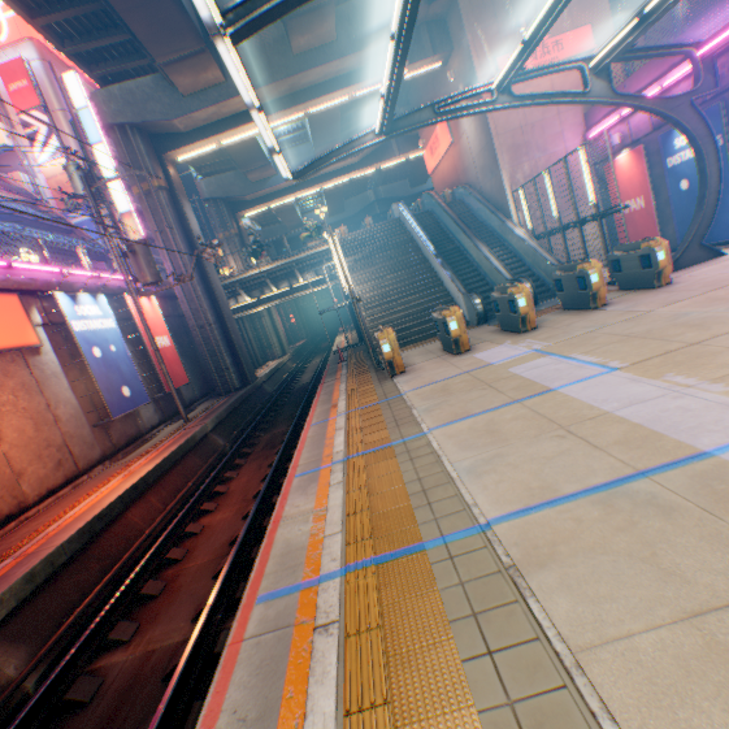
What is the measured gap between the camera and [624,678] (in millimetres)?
2219

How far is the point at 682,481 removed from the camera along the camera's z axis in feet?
12.0

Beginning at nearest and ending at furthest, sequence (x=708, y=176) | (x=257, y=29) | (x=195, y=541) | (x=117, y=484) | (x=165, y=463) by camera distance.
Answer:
1. (x=257, y=29)
2. (x=195, y=541)
3. (x=117, y=484)
4. (x=165, y=463)
5. (x=708, y=176)

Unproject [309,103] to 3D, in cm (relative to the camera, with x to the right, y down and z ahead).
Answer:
(-276, -1303, 2135)

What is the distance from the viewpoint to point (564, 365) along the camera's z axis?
7.93 meters

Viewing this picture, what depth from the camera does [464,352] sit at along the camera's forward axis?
12.2 metres

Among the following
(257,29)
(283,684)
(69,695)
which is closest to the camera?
(283,684)

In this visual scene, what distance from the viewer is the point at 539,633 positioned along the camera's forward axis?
267 cm

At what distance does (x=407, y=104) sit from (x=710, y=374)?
116ft

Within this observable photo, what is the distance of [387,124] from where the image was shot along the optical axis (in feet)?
39.2

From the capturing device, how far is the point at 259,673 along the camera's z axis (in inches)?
121

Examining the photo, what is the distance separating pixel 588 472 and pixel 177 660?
537cm

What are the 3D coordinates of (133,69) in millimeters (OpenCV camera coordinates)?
(-10348, -13113, 18908)

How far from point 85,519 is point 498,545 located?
28.4 ft

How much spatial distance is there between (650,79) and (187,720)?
22.2m

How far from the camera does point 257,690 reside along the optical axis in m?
2.92

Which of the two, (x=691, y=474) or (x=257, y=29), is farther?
(x=257, y=29)

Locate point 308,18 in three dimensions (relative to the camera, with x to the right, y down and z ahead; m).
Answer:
(-2.32, -14.18, 17.68)

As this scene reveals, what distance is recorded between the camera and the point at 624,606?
2.65 metres

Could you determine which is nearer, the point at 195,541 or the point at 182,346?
the point at 195,541

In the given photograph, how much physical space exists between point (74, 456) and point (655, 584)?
14.2m

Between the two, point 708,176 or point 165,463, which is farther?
point 708,176

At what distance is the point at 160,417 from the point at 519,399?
617 inches
